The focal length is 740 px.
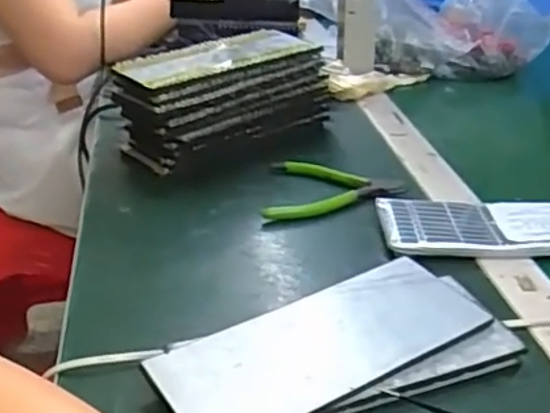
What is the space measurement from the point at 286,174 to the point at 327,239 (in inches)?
4.48

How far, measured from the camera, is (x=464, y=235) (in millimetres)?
558

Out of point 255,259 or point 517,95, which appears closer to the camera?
point 255,259

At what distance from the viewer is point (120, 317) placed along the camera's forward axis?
512 millimetres

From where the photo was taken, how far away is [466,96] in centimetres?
92.4

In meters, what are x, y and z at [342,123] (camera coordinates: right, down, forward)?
(0.069, -0.088, 0.771)

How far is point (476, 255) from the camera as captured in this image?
1.798 ft

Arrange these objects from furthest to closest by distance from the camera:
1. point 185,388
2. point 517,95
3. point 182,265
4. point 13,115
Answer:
1. point 13,115
2. point 517,95
3. point 182,265
4. point 185,388

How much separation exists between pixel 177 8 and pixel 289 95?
0.202 m

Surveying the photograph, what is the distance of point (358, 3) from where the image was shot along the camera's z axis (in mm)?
874

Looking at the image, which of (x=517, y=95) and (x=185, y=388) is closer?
(x=185, y=388)

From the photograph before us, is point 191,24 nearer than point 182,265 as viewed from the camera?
No

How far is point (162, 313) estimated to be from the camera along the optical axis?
1.694ft

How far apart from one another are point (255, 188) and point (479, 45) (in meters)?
0.398

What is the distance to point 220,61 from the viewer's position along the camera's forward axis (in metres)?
0.715

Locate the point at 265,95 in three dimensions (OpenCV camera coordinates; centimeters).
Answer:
(-1.0, -10.7, 70.3)

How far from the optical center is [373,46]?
2.969 feet

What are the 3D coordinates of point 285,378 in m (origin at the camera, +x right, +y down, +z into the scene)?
(0.005, 0.095, 0.413)

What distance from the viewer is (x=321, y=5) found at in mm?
1159

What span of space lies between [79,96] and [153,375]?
2.361 ft

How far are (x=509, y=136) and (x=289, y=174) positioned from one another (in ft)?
1.234

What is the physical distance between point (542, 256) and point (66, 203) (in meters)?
0.780

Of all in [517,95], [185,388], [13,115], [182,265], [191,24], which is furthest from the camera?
[13,115]
